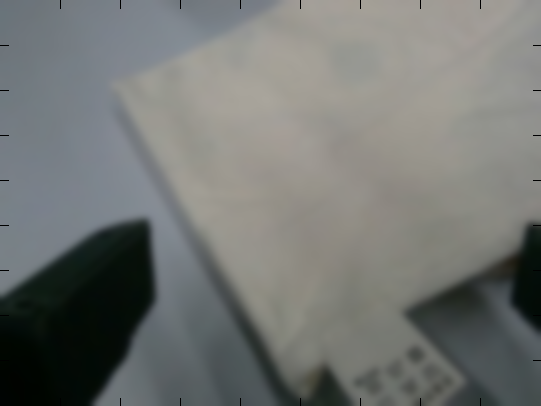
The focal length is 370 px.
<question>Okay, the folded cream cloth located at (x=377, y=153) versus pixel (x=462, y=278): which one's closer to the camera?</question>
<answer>pixel (x=462, y=278)</answer>
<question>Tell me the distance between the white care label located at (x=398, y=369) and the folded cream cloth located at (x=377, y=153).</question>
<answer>~6.9cm</answer>
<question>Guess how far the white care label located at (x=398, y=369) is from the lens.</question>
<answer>~7.1cm</answer>
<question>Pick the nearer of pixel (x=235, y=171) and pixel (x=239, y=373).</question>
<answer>pixel (x=239, y=373)</answer>
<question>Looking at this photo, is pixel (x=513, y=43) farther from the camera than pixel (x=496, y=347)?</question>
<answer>yep</answer>
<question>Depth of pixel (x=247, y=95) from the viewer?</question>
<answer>~14.4cm</answer>
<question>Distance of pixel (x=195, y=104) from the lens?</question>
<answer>~14.4cm</answer>
